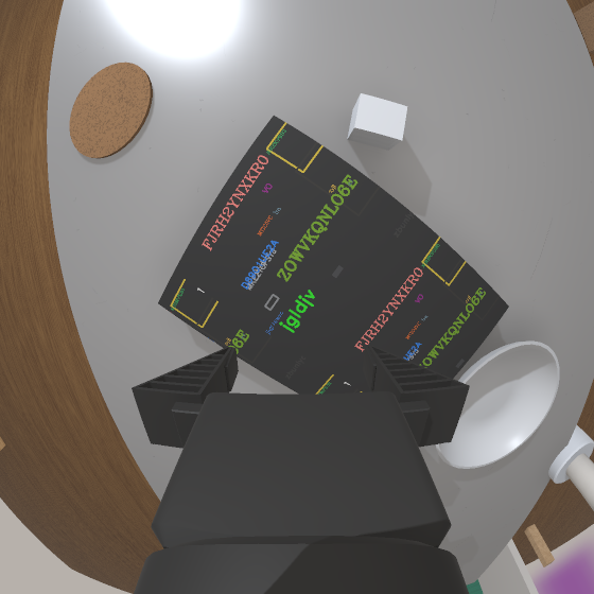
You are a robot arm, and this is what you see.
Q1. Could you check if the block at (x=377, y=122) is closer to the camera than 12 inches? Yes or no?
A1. yes

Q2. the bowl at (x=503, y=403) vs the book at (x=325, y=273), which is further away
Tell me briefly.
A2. The bowl, I'd say.

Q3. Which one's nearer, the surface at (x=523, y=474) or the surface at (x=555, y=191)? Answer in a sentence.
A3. It looks like the surface at (x=555, y=191) is nearer.

